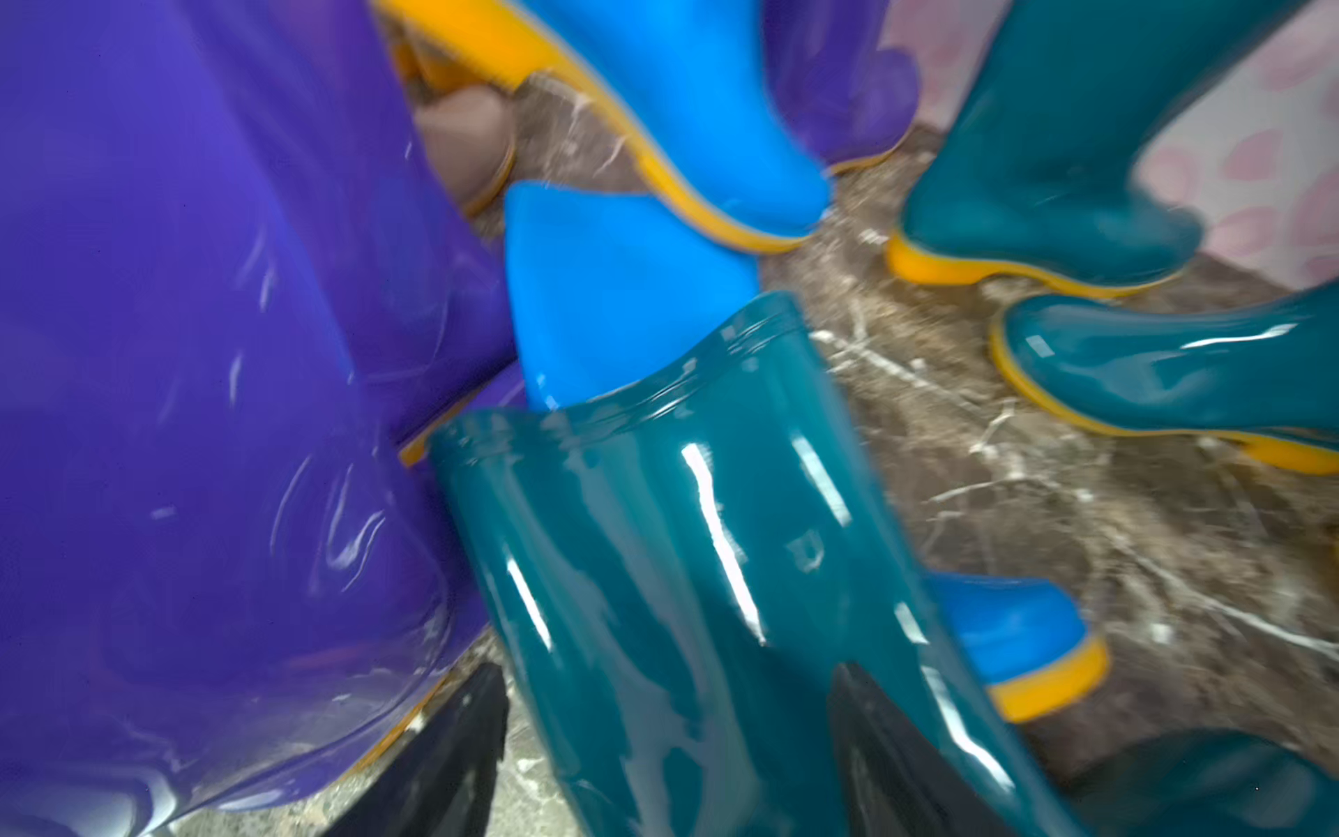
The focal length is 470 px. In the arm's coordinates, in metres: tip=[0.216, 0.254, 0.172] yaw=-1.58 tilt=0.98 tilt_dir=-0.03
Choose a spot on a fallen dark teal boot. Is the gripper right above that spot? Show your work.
Fallen dark teal boot: at (689, 579)
Spot straight below the gripper: (659, 694)
Error right in the image ≈ 0.011 m
Error up in the image ≈ 0.035 m
Image right, in the arm's axes = (cos(yaw), sin(yaw)) = (cos(-1.58), sin(-1.58)) = (-0.009, -1.000)
Image up, in the arm's axes = (-sin(yaw), cos(yaw)) = (1.000, -0.009)
Move = error right × image right + error up × image up = 0.011 × (-0.009, -1.000) + 0.035 × (1.000, -0.009) = (0.035, -0.011) m
Goal = tip + move = (0.216, 0.254) + (0.035, -0.011) = (0.251, 0.243) m
Distance to move = √(0.035² + (-0.011)²) = 0.037 m
Lined up (within 0.02 m)? 0.037 ≥ 0.02, so no
